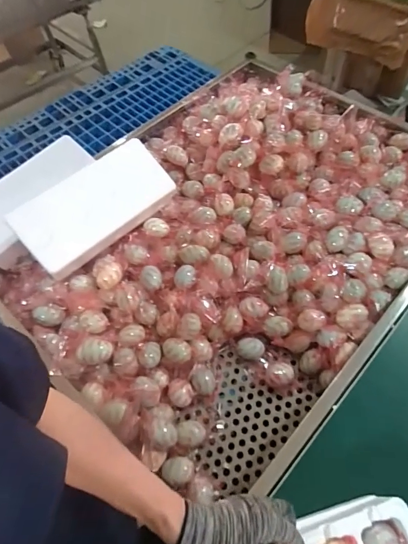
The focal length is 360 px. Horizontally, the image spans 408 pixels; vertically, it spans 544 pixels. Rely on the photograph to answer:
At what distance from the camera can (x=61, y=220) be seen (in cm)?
72.2

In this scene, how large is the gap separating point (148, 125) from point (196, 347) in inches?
28.61

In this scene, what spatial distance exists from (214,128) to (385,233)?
19.54 inches

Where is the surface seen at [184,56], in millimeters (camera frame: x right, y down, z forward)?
(-71, -830, 1405)

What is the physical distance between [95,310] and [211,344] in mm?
250

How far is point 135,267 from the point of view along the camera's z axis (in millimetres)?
799

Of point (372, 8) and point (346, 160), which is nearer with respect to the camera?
point (346, 160)

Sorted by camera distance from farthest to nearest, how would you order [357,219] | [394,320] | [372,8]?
[372,8] → [357,219] → [394,320]

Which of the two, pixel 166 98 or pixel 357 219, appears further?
pixel 166 98

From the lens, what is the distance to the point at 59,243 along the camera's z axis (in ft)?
2.307

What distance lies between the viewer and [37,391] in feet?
1.097

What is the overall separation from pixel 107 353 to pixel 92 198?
310 mm

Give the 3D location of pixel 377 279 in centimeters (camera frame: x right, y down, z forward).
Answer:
(35.3, 1.4, 71.1)

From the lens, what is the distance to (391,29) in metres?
1.200

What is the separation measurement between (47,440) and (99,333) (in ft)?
1.439

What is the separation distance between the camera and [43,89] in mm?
2487

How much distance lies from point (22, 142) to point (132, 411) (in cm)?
104.4

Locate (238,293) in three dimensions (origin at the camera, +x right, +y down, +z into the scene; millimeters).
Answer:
(75, 45, 763)

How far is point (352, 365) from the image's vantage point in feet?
1.936

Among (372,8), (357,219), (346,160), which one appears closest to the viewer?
(357,219)

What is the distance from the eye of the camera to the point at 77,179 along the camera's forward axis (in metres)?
0.767

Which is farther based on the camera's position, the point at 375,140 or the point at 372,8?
the point at 372,8

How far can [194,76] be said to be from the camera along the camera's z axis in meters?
1.356
